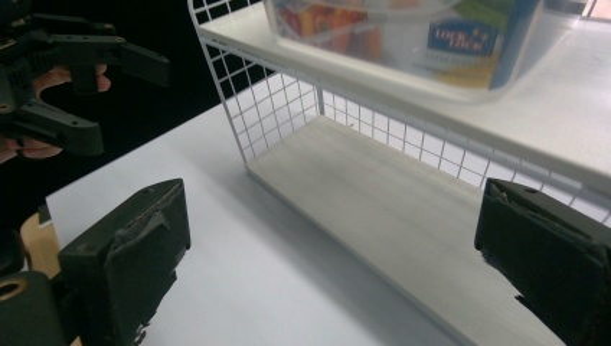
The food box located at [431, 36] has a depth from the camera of 15.0 cm.
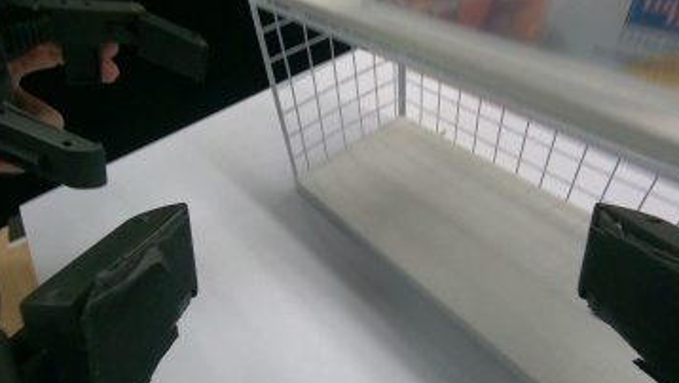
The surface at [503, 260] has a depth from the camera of 31.6 cm.
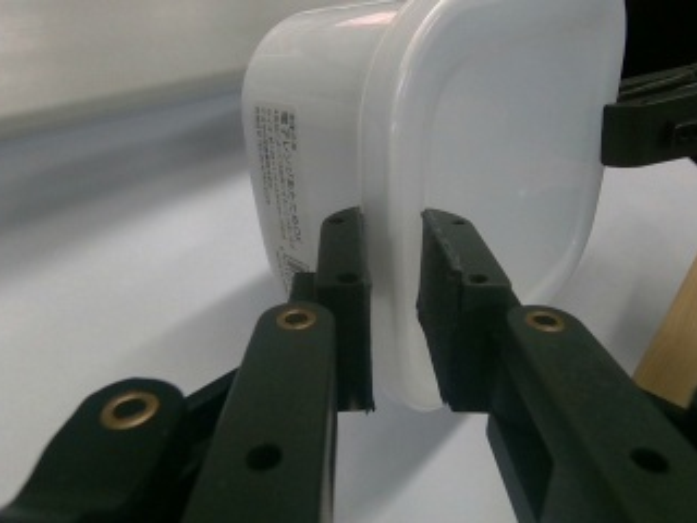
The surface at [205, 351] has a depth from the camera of 17.2 cm.
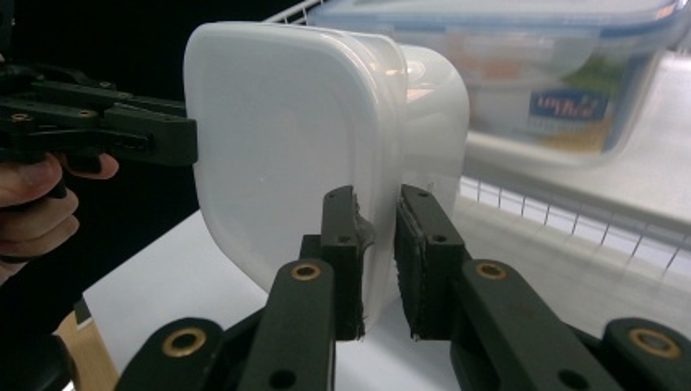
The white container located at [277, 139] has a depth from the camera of 15.0 cm.
